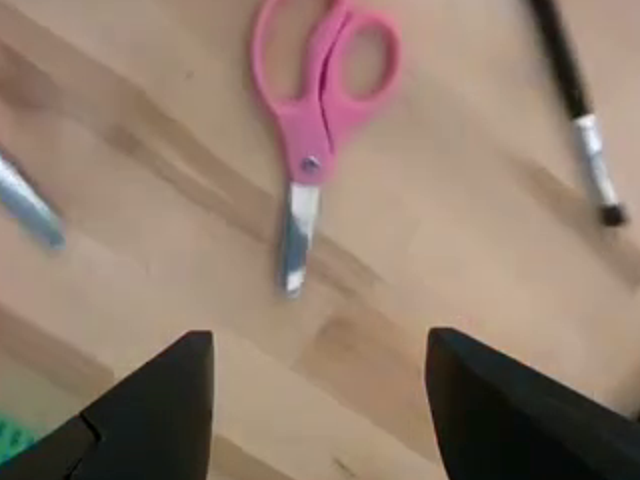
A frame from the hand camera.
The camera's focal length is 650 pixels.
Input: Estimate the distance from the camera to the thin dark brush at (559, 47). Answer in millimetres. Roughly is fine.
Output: 256 mm
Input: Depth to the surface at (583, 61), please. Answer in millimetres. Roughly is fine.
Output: 263 mm
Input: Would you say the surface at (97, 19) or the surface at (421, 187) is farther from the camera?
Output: the surface at (421, 187)
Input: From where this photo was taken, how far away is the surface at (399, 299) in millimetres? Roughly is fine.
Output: 280 mm
